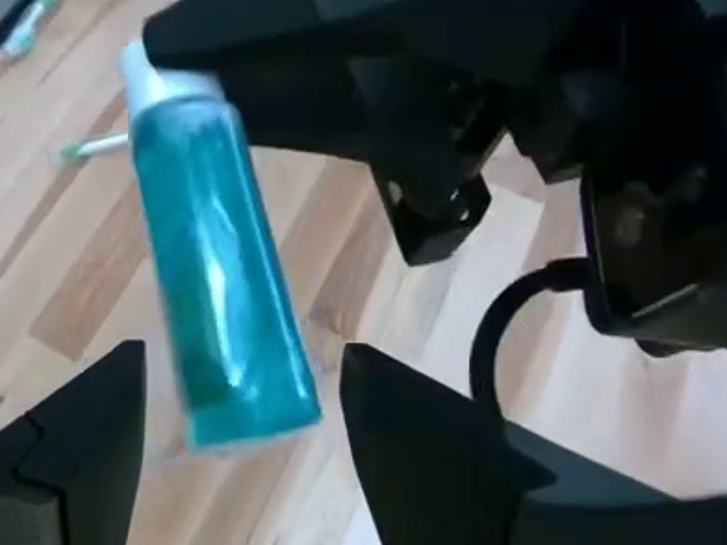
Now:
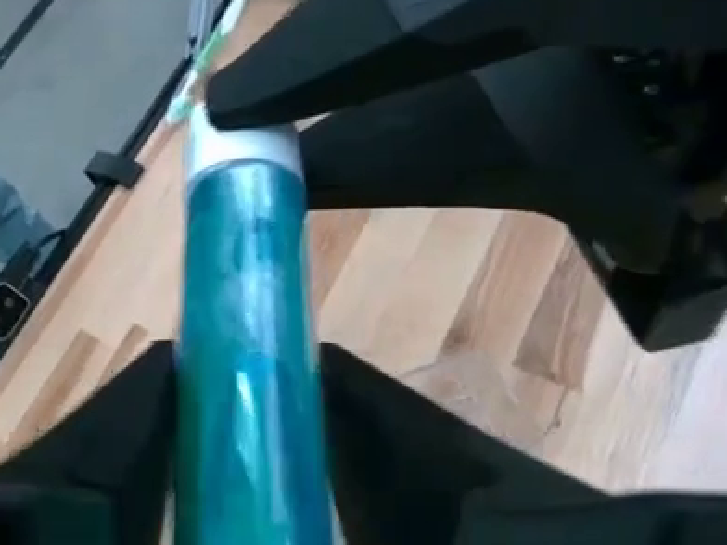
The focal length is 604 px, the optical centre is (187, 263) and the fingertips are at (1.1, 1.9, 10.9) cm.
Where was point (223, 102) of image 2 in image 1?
[166, 45]
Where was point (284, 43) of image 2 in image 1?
[215, 4]
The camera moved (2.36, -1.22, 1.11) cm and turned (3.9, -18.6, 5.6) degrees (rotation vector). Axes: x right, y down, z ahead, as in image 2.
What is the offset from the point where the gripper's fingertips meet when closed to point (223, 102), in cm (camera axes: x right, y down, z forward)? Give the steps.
Same point in image 1: (166, 45)
Lens distortion: small
Corrected for the turn = (166, 45) rotated by (-3.9, 18.6, -5.6) degrees = (345, 77)
Shift in x = 345 - 223 = 122 px
Pixels from centre = 345 - 187 = 158 px
Depth = (focal length * move right - pixels from centre * move ahead) / shift = (604 * 2.36 - 158 * 1.11) / 122 = (1425.44 - 175.38) / 122 = 1250.06 / 122 = 10.2 cm
Right of the camera = (x - centre x) * depth / focal length = (223 - 187) * 10.2 / 604 = 0.6 cm
Down from the camera = (y - centre y) * depth / focal length = (102 - 263) * 10.2 / 604 = -2.7 cm
Offset = (right, down, depth) - fingertips = (0.6, -2.7, 10.2) - (1.1, 1.9, 10.9) = (-0.5, -4.6, -0.7) cm
Would the fingertips close on that exact spot? no
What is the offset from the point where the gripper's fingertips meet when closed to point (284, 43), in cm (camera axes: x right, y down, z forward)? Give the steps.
Same point in image 1: (215, 4)
Lens distortion: small
Corrected for the turn = (215, 4) rotated by (-3.9, 18.6, -5.6) degrees = (393, 26)
Shift in x = 393 - 284 = 109 px
Pixels from centre = 393 - 187 = 206 px
Depth = (focal length * move right - pixels from centre * move ahead) / shift = (604 * 2.36 - 206 * 1.11) / 109 = (1425.44 - 228.66) / 109 = 1196.78 / 109 = 11.0 cm
Right of the camera = (x - centre x) * depth / focal length = (284 - 187) * 11.0 / 604 = 1.8 cm
Down from the camera = (y - centre y) * depth / focal length = (43 - 263) * 11.0 / 604 = -4.0 cm
Offset = (right, down, depth) - fingertips = (1.8, -4.0, 11.0) - (1.1, 1.9, 10.9) = (0.7, -5.9, 0.1) cm
Would the fingertips close on that exact spot? no
